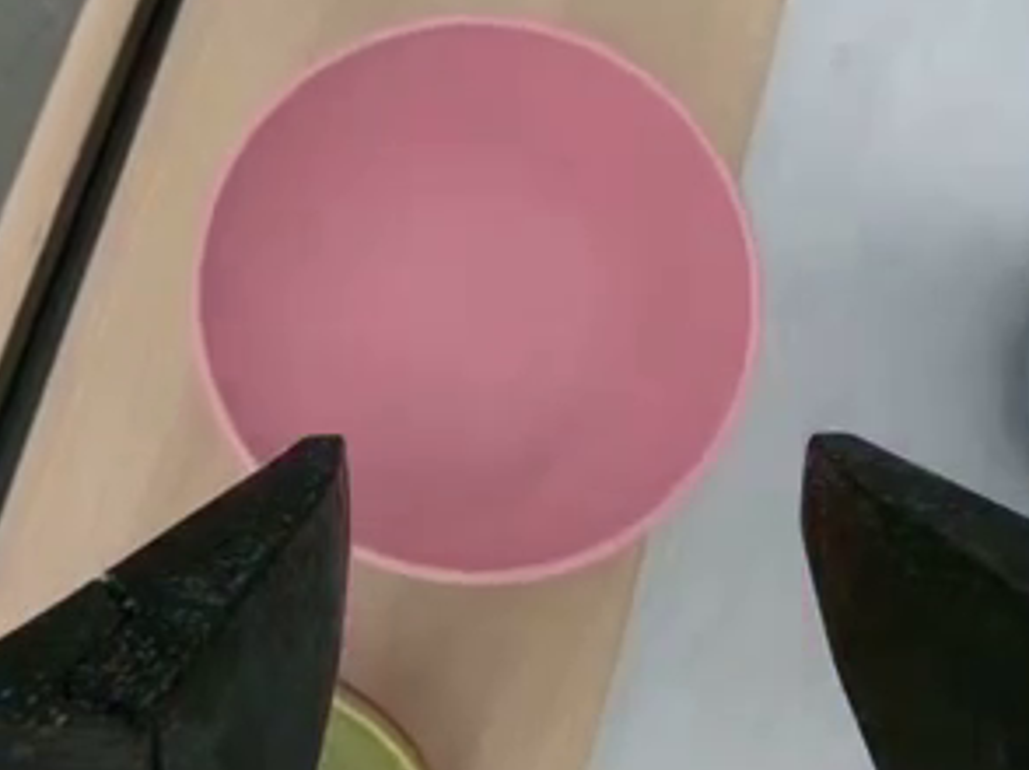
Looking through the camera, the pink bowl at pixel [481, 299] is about 36.3cm away.
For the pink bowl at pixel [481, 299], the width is 14.6cm.
